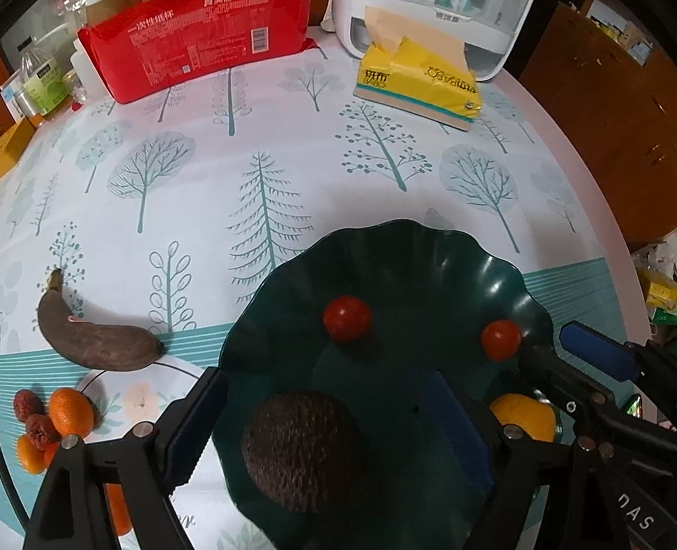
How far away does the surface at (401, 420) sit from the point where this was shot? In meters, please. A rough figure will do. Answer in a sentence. Measured from the camera, the surface at (401, 420) is 0.16 meters away.
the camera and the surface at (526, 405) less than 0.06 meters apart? Nope
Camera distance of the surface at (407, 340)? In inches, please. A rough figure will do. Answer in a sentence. The surface at (407, 340) sits 7 inches from the camera.
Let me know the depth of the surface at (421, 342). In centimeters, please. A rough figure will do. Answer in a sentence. The surface at (421, 342) is at a depth of 18 centimeters.
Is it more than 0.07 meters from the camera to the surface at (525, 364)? Yep
